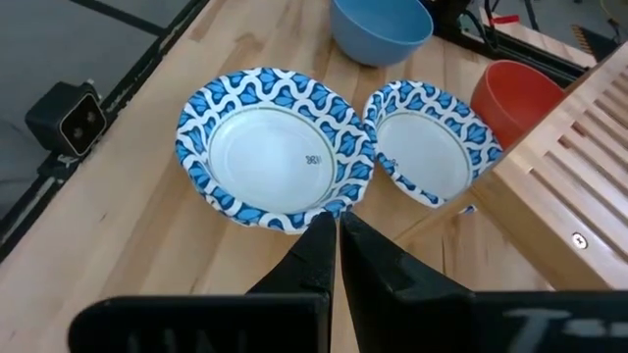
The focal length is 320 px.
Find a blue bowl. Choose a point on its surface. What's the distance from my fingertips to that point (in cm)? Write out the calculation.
Where the fingertips would meet: at (342, 230), depth ≈ 10.9 cm
Blue bowl: at (369, 39), depth ≈ 40.1 cm
Forward = object depth - fingertip depth = 40.1 - 10.9 = 29.2 cm
Right of the fingertips ≈ 6.2 cm
Down from the fingertips ≈ -19.1 cm
Total distance = √(forward² + right² + down²) = √(29.2² + 6.2² + (-19.1)²) = 35.4 cm
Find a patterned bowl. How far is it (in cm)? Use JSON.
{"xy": [276, 152], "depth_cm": 33.5}
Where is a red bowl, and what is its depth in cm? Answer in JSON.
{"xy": [517, 94], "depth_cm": 47.3}
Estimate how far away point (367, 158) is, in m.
0.306
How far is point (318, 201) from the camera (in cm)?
31.4
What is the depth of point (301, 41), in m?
0.456
